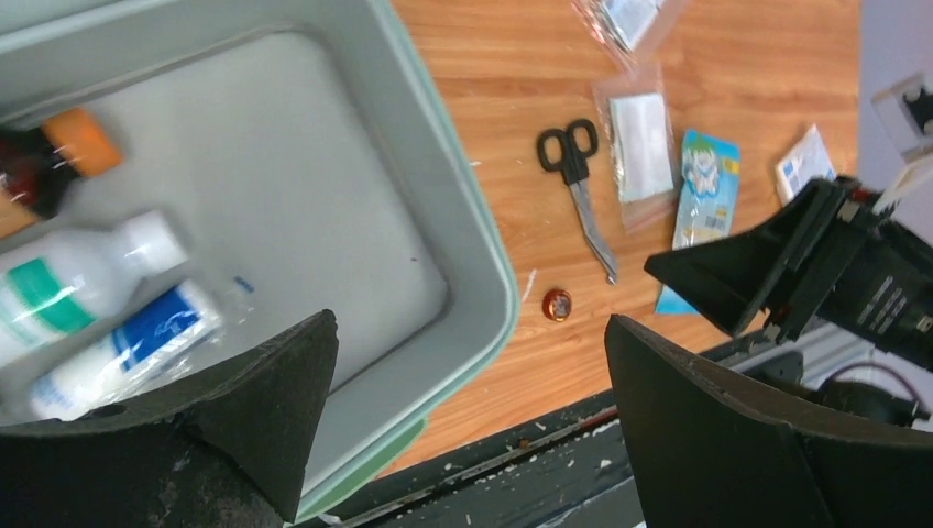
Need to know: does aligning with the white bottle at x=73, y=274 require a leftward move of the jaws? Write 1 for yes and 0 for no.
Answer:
1
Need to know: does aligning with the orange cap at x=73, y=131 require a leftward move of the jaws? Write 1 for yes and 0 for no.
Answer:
1
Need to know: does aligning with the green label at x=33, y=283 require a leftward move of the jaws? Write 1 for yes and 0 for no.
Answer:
1
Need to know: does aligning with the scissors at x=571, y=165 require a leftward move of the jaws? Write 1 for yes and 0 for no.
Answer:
0
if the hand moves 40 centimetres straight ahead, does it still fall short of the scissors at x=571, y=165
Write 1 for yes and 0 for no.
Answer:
0
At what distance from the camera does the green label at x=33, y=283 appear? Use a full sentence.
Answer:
The camera sees the green label at x=33, y=283 at a depth of 19.5 centimetres.
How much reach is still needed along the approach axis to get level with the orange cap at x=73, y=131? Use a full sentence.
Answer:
The axial distance from the jaws to the orange cap at x=73, y=131 is 9.3 centimetres.
